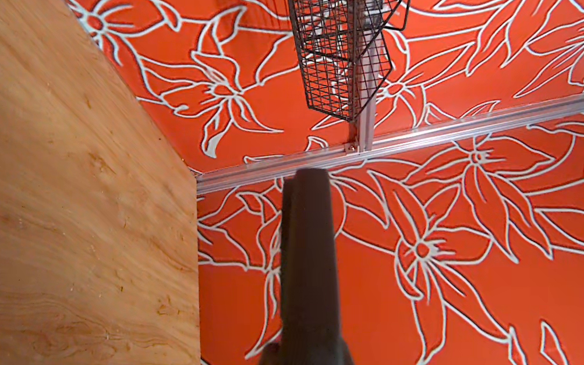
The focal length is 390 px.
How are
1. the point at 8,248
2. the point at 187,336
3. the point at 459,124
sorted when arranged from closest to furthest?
the point at 8,248
the point at 187,336
the point at 459,124

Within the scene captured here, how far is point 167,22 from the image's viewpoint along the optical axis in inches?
21.49

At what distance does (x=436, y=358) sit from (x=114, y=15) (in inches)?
29.84

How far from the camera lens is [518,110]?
890 mm

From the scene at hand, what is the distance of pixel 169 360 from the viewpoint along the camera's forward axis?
1.970 ft

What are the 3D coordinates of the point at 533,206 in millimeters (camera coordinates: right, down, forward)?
(508, 44, 828)

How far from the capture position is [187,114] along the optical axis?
0.728 meters

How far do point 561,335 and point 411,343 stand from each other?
0.868 ft

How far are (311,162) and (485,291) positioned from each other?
0.431 metres

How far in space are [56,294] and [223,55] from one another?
1.282 ft

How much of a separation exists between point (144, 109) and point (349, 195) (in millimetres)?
472

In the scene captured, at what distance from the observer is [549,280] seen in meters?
0.769

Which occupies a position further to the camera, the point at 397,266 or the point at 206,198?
the point at 206,198

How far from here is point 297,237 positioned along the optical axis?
9.1 cm

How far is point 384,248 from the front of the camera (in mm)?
839

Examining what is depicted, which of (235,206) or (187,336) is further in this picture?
(235,206)

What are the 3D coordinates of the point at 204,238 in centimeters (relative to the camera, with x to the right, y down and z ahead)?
(-19.7, 11.2, 90.0)

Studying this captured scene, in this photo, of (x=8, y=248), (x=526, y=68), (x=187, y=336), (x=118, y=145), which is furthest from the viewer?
(x=526, y=68)

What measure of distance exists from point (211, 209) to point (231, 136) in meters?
0.192

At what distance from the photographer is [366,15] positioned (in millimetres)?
547

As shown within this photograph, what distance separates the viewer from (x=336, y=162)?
917 millimetres

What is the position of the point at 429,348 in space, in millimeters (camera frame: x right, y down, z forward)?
(256, 282, 759)

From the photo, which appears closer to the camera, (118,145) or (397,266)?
(118,145)
